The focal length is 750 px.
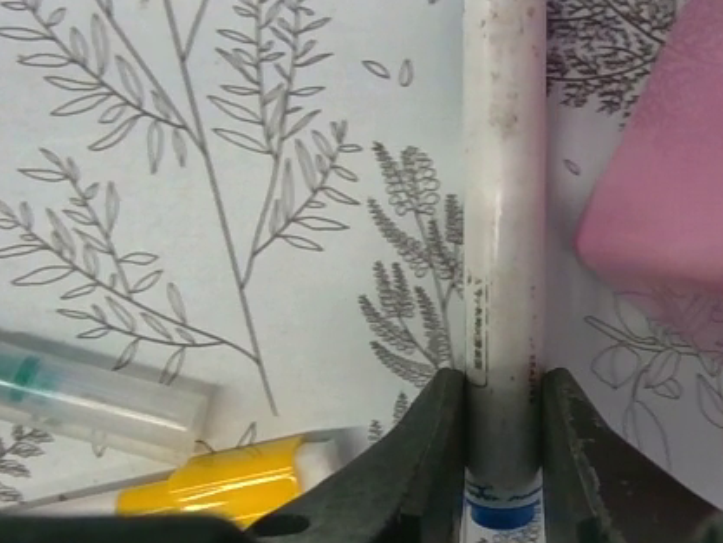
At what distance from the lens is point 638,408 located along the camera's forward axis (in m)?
0.147

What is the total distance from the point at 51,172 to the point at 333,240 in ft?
0.174

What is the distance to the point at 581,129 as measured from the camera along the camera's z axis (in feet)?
0.461

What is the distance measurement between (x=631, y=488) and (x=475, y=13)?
0.273 ft

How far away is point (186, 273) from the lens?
0.152m

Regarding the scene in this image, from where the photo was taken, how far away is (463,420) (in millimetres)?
111

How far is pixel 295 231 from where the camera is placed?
14.9cm

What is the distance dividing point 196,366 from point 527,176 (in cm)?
7.5

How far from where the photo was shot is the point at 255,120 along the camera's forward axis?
0.147m

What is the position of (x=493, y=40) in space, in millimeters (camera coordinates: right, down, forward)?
(22, -39, 125)

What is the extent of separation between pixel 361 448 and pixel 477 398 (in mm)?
30

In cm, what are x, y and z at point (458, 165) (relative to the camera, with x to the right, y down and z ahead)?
(1.9, -2.0, 14.4)

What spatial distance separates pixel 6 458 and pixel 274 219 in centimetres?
7.1

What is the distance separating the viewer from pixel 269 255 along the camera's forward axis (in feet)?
0.493

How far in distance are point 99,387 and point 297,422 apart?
0.119ft

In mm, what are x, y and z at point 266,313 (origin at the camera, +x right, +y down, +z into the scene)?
(-18, 8, 152)

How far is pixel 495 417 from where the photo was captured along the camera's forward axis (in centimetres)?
13.5

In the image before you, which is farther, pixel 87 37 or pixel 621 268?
pixel 87 37

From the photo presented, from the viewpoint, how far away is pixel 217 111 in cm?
14.7

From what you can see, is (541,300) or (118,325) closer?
(541,300)

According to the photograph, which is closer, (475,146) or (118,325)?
(475,146)
